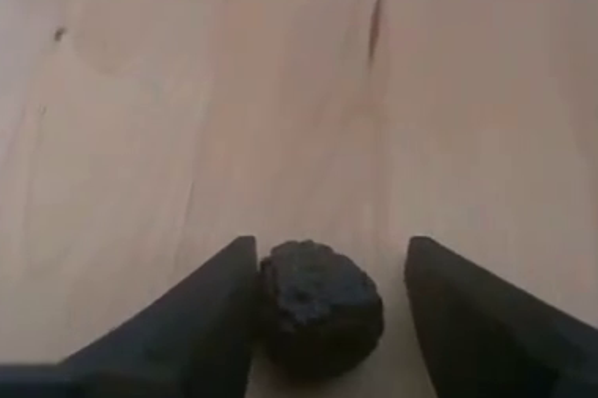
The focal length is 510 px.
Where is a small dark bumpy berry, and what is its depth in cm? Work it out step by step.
Position in the image: (320, 307)
Endpoints: (321, 244), (321, 379)
Size in the image = 379 - 244 = 135 px
True size ≈ 2.3 cm
Distance from the camera = focal length · true size / size in the image = 510 · 2.3 / 135 = 8.7 cm
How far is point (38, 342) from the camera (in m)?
0.09
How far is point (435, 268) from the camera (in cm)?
8.9
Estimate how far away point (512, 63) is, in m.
0.11
